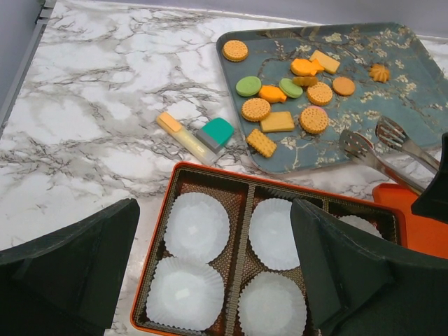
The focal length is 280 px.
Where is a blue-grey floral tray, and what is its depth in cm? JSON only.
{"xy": [413, 98], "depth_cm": 53.1}
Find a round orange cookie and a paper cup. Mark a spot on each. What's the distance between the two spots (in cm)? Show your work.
Round orange cookie: pixel (313, 119), depth ≈ 45.7 cm
Paper cup: pixel (198, 225), depth ≈ 37.0 cm
Gap in the image plane ≈ 24.3 cm
Depth gap = 45.7 - 37.0 = 8.7 cm
Straight-line distance = √(gap in the image plane² + depth gap²) = √(24.3² + 8.7²) = 25.8 cm
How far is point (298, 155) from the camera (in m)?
0.448
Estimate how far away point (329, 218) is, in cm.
11.0
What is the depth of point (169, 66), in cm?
50.1
